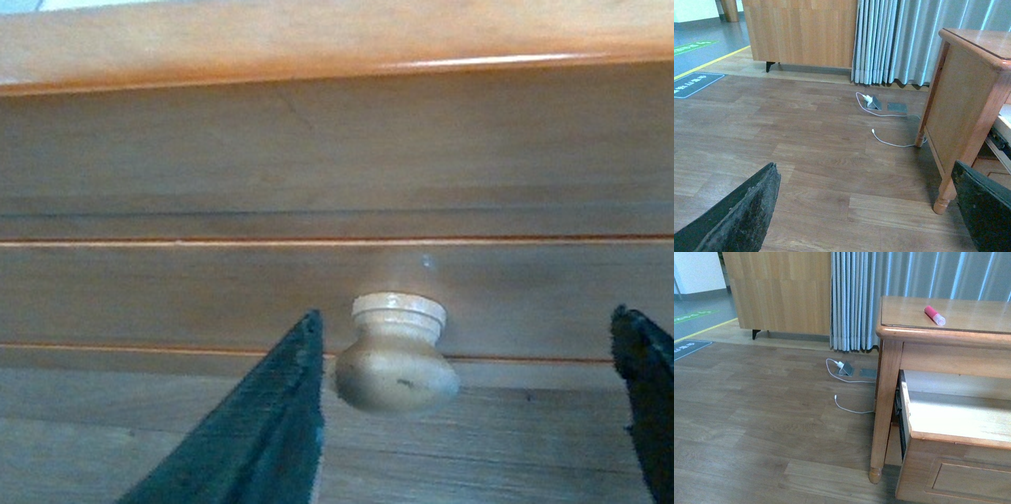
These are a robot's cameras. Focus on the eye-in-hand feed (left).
### What is the distance that the fingertips are from the knob at [396, 354]? Roughly is fine.
16 mm

